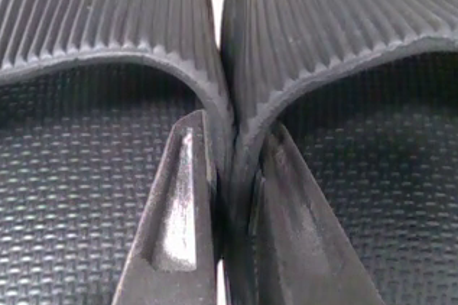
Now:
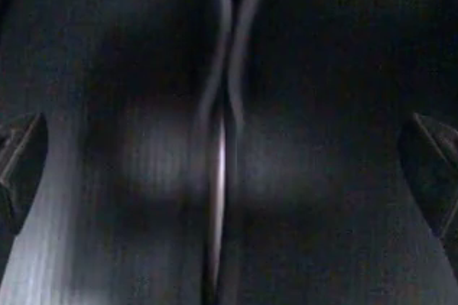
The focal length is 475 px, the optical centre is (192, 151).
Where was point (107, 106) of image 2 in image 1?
out of view
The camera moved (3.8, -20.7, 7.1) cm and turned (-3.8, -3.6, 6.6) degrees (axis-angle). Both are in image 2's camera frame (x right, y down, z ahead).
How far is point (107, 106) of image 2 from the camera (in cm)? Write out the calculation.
Match in image 1: out of view, so can't triangulate
Depth by eye ≈ 16.6 cm
